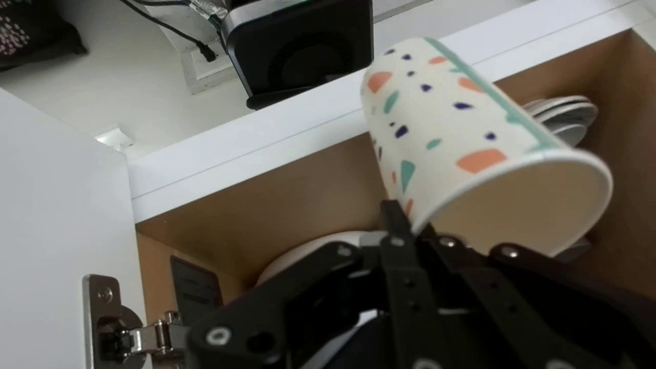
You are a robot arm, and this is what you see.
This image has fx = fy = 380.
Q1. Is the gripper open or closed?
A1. Closed on the cup

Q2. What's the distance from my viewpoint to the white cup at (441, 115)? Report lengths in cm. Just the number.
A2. 15.6

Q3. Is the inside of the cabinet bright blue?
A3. No, the inside of the cabinet is brown.

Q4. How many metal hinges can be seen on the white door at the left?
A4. One hinge

